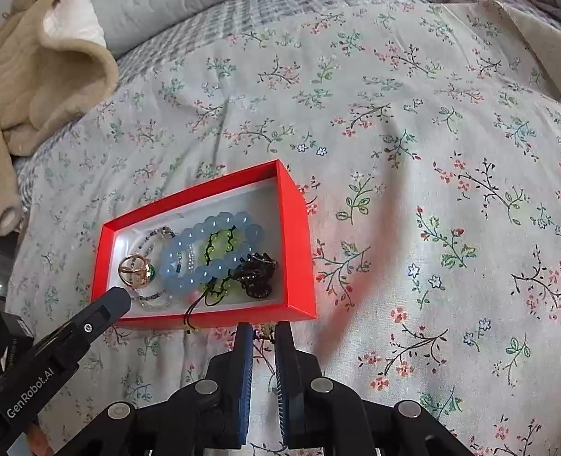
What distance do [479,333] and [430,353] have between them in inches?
1.46

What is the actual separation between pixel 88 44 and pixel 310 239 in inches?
21.81

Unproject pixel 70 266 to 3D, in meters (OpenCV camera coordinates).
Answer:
(-0.287, 0.045, 0.310)

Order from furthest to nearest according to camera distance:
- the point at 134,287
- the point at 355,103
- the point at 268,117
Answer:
the point at 268,117 → the point at 355,103 → the point at 134,287

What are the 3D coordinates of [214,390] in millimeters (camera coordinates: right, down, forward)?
(-19, 47, 72)

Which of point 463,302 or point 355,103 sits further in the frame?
point 355,103

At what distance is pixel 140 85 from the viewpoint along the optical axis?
0.386 meters

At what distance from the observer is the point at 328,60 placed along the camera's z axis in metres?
0.314

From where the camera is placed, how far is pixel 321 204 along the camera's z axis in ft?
0.728

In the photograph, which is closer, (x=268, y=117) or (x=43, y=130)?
(x=268, y=117)

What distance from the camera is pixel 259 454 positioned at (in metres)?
0.149

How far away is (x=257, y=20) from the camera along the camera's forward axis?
0.360 m

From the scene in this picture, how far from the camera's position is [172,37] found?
471 millimetres

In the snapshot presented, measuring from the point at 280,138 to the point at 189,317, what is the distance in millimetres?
183

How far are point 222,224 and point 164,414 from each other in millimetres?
142

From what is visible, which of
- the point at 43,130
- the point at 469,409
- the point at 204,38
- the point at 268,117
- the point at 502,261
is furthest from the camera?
the point at 43,130

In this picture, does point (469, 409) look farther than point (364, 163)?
No

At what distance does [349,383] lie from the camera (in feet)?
0.514

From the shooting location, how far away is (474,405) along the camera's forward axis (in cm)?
12.3

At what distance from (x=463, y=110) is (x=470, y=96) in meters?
0.031

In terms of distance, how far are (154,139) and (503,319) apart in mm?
458

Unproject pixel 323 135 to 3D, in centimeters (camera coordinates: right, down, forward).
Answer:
(3.9, -8.4, 24.8)

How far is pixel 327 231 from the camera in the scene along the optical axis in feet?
0.697
